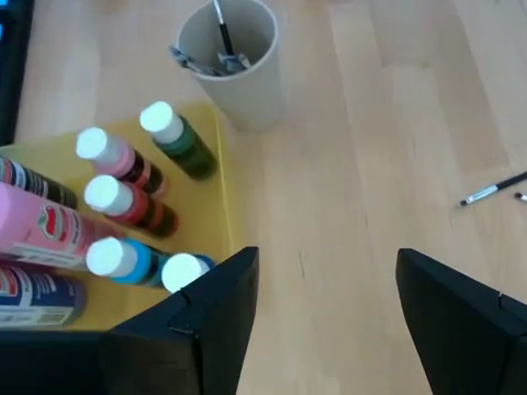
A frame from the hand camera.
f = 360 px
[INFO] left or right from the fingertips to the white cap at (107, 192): left
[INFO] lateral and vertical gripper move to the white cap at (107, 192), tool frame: left 14.8 cm and down 2.8 cm
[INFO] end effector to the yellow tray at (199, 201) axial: 24.0 cm
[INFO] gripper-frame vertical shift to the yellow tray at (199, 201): down 6.7 cm
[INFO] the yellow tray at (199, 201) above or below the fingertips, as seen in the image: above
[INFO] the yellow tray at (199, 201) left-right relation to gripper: left
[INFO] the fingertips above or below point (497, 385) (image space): above
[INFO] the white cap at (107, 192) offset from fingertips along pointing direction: 14.9 cm
